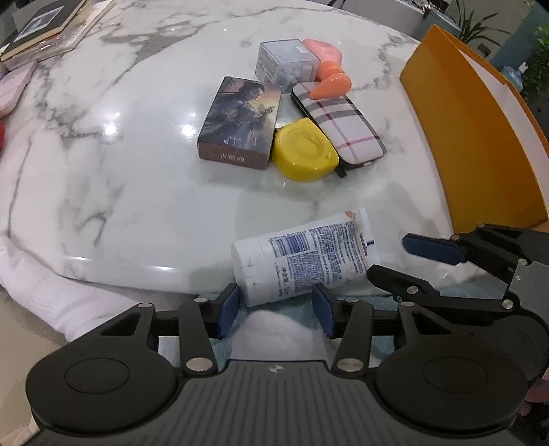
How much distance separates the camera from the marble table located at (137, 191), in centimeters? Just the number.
17.2
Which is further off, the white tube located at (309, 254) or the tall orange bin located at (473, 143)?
tall orange bin
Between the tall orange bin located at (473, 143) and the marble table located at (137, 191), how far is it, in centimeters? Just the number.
30.1
